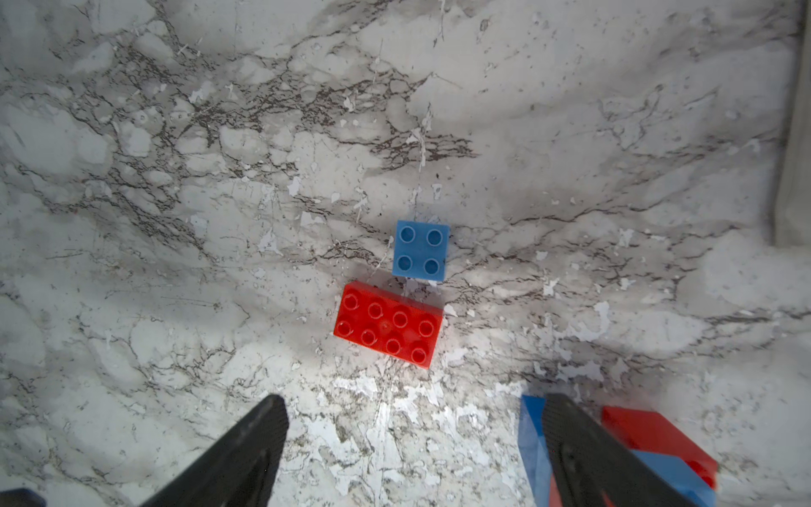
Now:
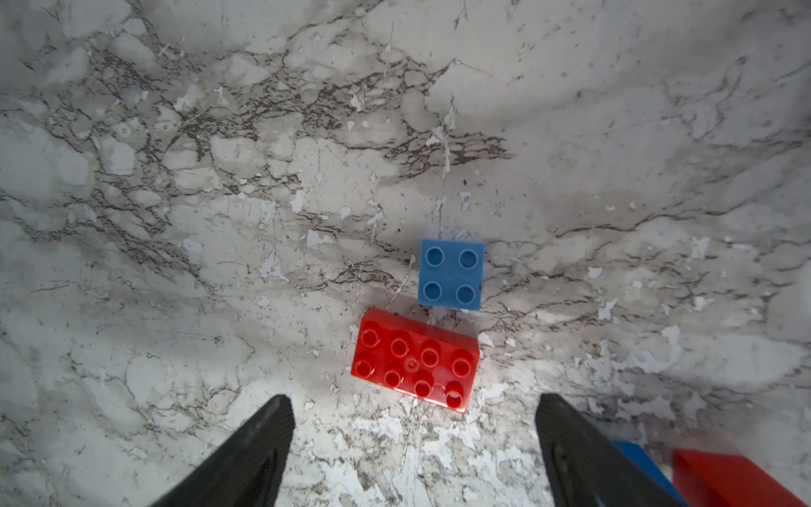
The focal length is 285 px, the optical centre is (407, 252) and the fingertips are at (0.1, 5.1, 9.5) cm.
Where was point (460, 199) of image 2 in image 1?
[433, 190]
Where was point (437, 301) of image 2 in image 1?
[408, 272]
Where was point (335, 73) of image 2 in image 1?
[331, 78]
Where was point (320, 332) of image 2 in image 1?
[309, 301]
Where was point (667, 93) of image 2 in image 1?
[602, 110]
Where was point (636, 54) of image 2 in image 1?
[578, 77]
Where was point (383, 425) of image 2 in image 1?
[360, 384]
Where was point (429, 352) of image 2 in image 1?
[399, 315]
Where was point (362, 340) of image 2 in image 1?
[344, 303]
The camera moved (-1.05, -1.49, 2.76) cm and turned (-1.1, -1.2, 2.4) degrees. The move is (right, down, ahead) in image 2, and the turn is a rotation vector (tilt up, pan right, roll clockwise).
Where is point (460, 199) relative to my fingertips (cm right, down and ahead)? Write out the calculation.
In image 1: (433, 190)
Lens distortion: small
With the camera's turn undone = (433, 190) rotated by (1.1, 1.2, -2.4) degrees = (436, 183)
Disparity in x = 436 − 460 = -24 px
Pixels from centre = 436 − 407 = 29 px
Depth = (focal length × move right − pixels from centre × move ahead) ÷ disparity = (285 × (-1.05) − 29 × 2.76) ÷ (-24) = (-299.25 − 80.04) ÷ (-24) = -379.29 ÷ (-24) = 15.8 cm
Right of the camera ≈ 2.9 cm
Down from the camera ≈ -2.7 cm
Offset = (right, down, depth) − fingertips = (2.9, -2.7, 15.8) − (0.1, 5.1, 9.5) = (2.8, -7.8, 6.3) cm
Between the fingers? no
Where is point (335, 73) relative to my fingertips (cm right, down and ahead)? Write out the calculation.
In image 1: (331, 78)
Lens distortion: small
With the camera's turn undone = (331, 78) rotated by (1.1, 1.2, -2.4) degrees = (329, 75)
Disparity in x = 329 − 335 = -6 px, too small to triangulate
Estimated depth ≈ 16.6 cm
Right of the camera ≈ -4.2 cm
Down from the camera ≈ -9.7 cm
Offset = (right, down, depth) − fingertips = (-4.2, -9.7, 16.6) − (0.1, 5.1, 9.5) = (-4.3, -14.8, 7.1) cm
Between the fingers? no
